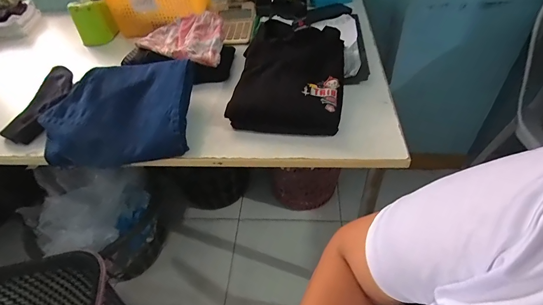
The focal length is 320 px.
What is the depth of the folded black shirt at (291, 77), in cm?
61.1
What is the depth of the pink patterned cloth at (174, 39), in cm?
70.8
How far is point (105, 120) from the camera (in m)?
0.534
